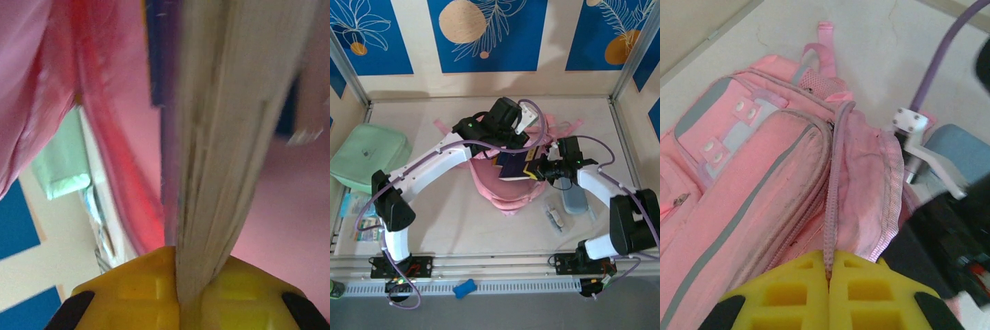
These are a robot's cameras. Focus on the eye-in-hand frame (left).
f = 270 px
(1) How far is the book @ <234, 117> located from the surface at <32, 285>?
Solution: 0.838 m
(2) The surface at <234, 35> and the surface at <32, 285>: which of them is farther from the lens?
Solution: the surface at <32, 285>
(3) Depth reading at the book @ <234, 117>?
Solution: 0.059 m
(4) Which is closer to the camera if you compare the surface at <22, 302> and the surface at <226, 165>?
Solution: the surface at <226, 165>
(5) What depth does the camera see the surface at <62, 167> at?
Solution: 0.548 m
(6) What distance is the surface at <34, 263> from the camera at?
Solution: 0.738 m
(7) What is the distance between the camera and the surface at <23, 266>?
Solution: 0.726 m
